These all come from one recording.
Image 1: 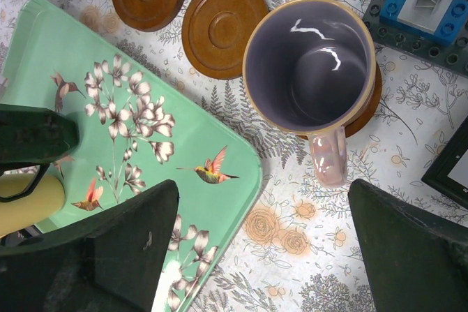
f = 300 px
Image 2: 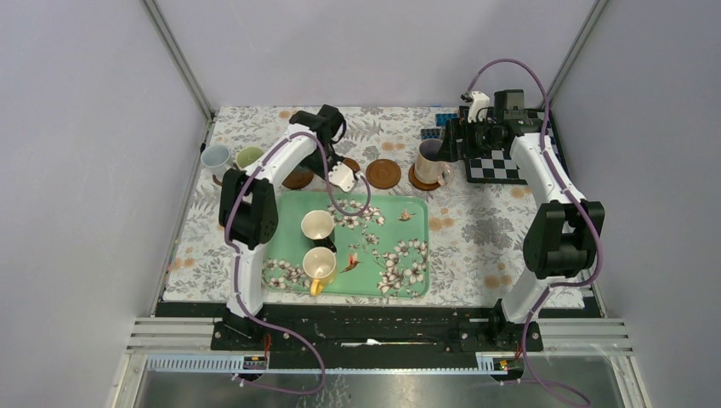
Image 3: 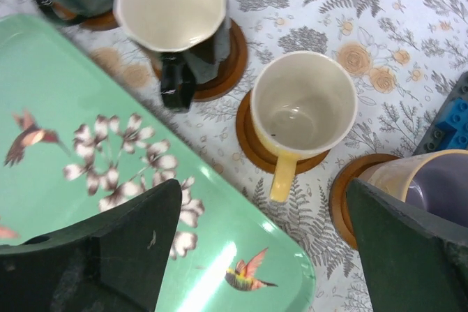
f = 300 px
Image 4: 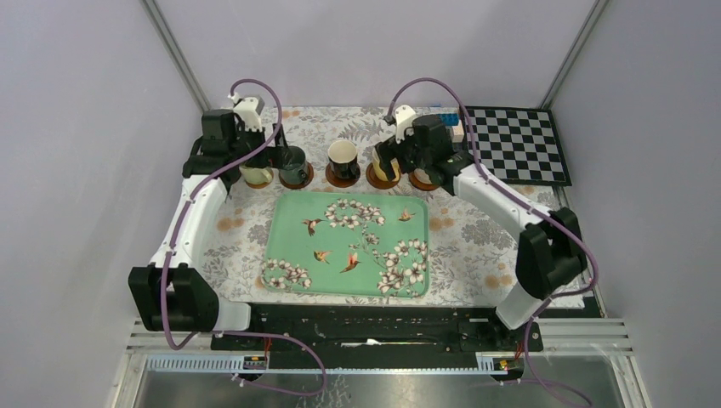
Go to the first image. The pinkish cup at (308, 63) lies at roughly 11.7 inches from the camera.
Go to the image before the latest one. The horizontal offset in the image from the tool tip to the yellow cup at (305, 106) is 1.7 inches to the right.
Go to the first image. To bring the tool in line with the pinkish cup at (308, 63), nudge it right.
